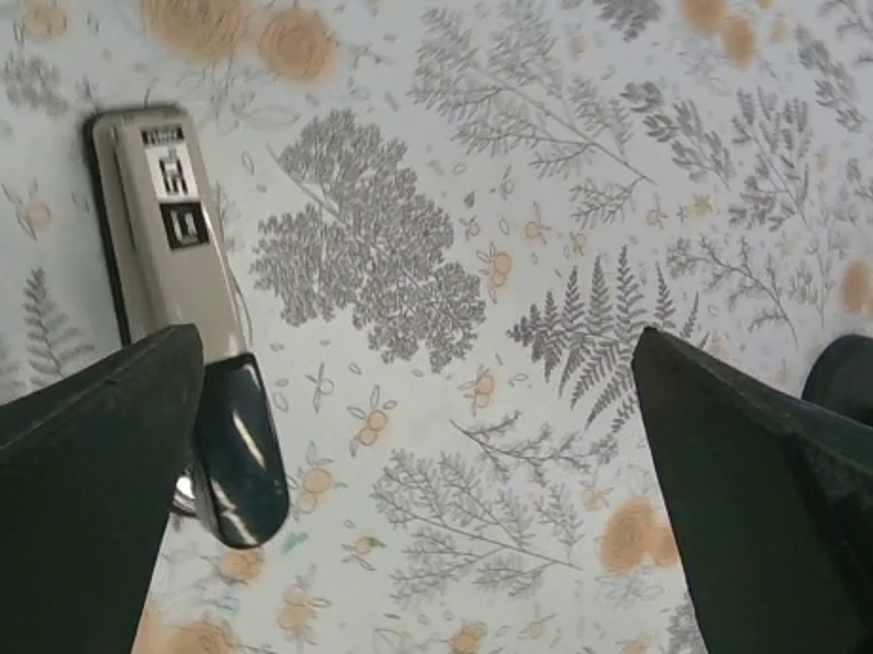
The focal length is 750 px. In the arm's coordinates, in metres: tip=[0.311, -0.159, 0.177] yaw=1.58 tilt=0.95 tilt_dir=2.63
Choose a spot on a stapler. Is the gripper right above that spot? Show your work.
Stapler: pixel (160, 222)
Going straight down, the gripper lands at: (223, 286)
Error right in the picture ≈ -0.019 m
Error up in the picture ≈ 0.021 m
Picture right, in the arm's axes = (cos(yaw), sin(yaw)) = (cos(1.58), sin(1.58)) = (-0.009, 1.000)
Picture up, in the arm's axes = (-sin(yaw), cos(yaw)) = (-1.000, -0.009)
Move = error right * picture right + error up * picture up = -0.019 * (-0.009, 1.000) + 0.021 * (-1.000, -0.009) = (-0.021, -0.019) m
Target = tip + move = (0.311, -0.159) + (-0.021, -0.019) = (0.290, -0.178) m
Length of the move = sqrt((-0.021)^2 + (-0.019)^2) = 0.028 m
Lined up (within 0.02 m)? 0.028 >= 0.02, so no
